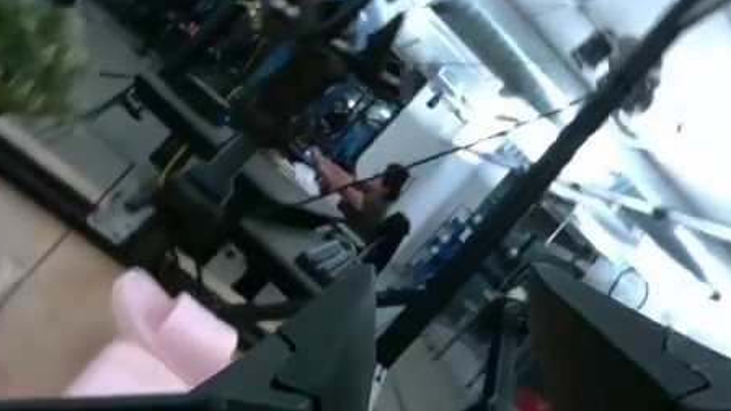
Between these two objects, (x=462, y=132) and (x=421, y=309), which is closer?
(x=421, y=309)

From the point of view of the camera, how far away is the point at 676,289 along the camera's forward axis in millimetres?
4362

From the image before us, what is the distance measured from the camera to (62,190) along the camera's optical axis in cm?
74.0

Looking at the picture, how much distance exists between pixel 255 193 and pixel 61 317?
664 millimetres

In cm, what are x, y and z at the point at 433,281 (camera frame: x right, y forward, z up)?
(10.9, 83.6, -12.0)

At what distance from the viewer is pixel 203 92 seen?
133.1 centimetres

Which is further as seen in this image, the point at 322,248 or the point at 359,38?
the point at 322,248

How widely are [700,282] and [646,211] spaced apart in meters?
0.777

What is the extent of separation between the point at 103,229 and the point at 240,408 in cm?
77.0

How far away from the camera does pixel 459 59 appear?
436.8 cm

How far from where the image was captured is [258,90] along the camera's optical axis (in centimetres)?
61.2

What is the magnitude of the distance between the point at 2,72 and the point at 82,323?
27.3 centimetres

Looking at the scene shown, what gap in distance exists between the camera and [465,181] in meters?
3.964

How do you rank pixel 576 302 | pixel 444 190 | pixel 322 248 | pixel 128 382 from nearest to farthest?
pixel 576 302 < pixel 128 382 < pixel 322 248 < pixel 444 190

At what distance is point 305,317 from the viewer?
8.1 cm

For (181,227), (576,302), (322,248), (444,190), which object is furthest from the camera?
(444,190)

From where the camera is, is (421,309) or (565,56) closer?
(421,309)

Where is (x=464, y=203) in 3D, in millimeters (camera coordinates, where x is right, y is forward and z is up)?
(750, 3952, 20)

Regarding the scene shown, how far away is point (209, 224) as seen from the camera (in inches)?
28.72

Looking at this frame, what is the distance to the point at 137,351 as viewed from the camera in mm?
470

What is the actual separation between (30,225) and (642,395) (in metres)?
0.716

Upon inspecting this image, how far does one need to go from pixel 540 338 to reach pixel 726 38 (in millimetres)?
3622

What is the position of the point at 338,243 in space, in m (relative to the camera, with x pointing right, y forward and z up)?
(-0.063, 1.315, -0.094)
